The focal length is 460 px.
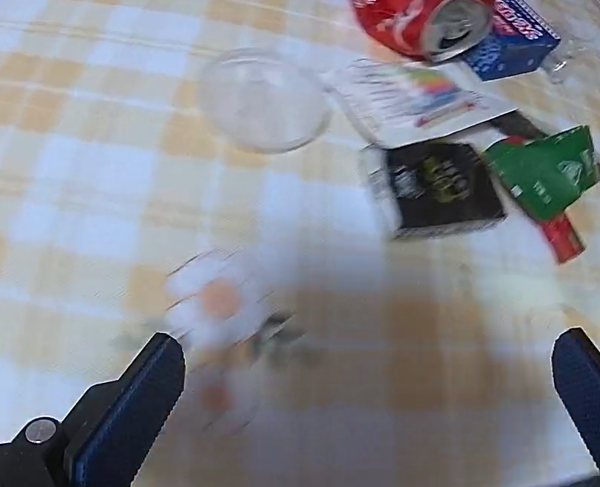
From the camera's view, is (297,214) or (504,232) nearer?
(297,214)

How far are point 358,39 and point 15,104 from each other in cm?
21.1

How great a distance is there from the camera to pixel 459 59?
0.973 ft

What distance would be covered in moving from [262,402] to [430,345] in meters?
0.076

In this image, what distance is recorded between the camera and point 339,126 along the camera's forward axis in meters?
0.233

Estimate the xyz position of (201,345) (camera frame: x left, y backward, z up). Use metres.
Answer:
(0.037, -0.166, -0.038)

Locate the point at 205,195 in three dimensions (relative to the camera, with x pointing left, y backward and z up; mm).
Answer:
(41, -195, 20)

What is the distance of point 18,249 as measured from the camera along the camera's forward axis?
0.161 metres

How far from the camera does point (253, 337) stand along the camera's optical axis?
173 mm

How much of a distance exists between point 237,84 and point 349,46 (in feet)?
0.279

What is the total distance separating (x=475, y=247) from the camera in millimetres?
219

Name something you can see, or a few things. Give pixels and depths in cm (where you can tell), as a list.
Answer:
- small black box [436,189]: 20.5 cm
- clear round plastic lid [265,100]
- white printed wrapper [421,100]: 23.9 cm
- yellow-and-white checked tablecloth [19,21]: 21.2 cm

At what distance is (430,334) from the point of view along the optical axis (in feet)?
0.626

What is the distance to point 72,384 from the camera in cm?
14.6

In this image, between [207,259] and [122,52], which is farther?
[122,52]

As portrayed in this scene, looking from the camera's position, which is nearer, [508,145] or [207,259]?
[207,259]

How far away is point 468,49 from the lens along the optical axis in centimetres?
27.1

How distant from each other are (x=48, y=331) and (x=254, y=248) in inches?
3.59
